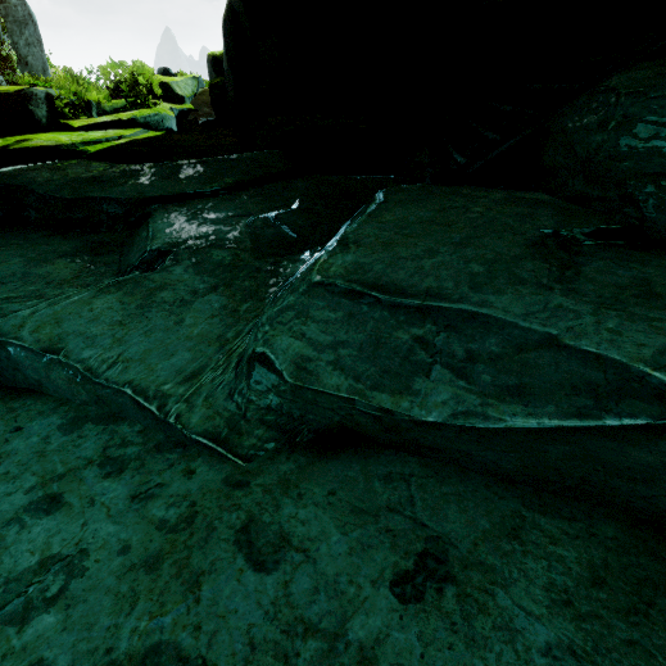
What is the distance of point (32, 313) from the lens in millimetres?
2871

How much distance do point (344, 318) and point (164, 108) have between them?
11813 millimetres

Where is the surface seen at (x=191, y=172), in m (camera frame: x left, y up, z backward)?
(1.91, 2.18, -5.72)

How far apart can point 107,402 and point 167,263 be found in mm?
1403

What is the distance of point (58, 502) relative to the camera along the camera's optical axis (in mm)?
1711

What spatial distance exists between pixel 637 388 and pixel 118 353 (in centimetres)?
251

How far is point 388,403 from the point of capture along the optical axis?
167 cm

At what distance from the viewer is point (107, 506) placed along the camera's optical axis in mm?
1661

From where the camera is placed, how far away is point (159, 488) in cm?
171

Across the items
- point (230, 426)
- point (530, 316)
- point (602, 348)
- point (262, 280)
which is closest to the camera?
point (602, 348)

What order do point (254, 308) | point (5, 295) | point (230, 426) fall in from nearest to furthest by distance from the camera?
point (230, 426) < point (254, 308) < point (5, 295)

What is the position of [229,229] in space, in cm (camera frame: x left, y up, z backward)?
(99, 100, -401)

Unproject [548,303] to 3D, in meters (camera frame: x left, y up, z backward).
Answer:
(-0.94, 0.13, -1.75)

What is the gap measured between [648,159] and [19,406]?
3.83m

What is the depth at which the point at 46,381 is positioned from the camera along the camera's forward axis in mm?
2517

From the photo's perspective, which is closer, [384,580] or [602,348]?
[384,580]

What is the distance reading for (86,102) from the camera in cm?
1035

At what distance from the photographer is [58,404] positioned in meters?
2.38

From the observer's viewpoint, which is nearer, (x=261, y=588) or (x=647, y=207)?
(x=261, y=588)

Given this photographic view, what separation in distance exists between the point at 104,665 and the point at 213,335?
1626 mm

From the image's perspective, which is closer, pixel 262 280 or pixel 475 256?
pixel 475 256

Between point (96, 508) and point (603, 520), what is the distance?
193 centimetres

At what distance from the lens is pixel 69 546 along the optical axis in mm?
1525
